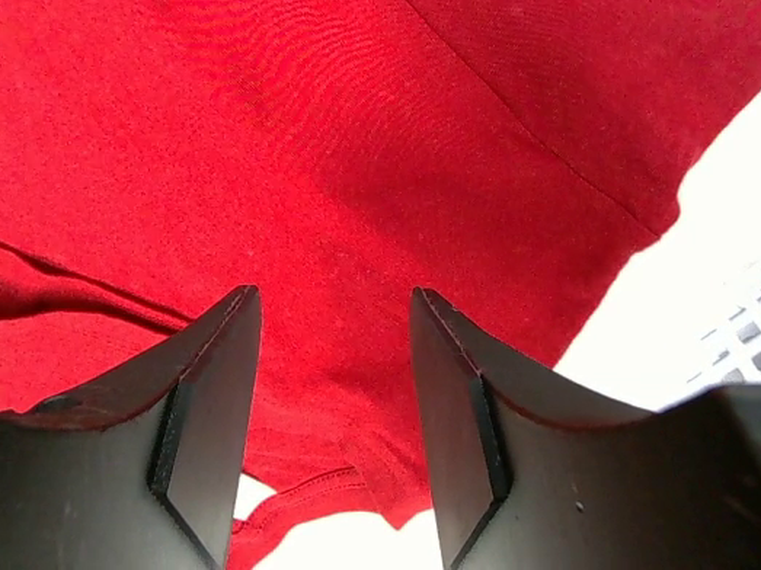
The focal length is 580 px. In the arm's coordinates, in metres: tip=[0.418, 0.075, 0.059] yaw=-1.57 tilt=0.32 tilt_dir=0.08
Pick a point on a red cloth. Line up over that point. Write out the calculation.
Red cloth: pixel (339, 90)
Going straight down, the gripper lands at: (338, 207)
Offset right in the image ≈ 0.001 m
Offset up in the image ≈ 0.040 m
Image right, in the arm's axes = (cos(yaw), sin(yaw)) = (cos(-1.57), sin(-1.57)) = (0.001, -1.000)
Image up, in the arm's axes = (-sin(yaw), cos(yaw)) = (1.000, 0.001)
Move = offset right × image right + offset up × image up = 0.001 × (0.001, -1.000) + 0.040 × (1.000, 0.001) = (0.040, -0.001) m
New position = tip + move = (0.418, 0.075) + (0.040, -0.001) = (0.458, 0.074) m
Distance to move = √(0.040² + (-0.001)²) = 0.040 m
Lined up already (within 0.02 m)? 0.040 ≥ 0.02, so no
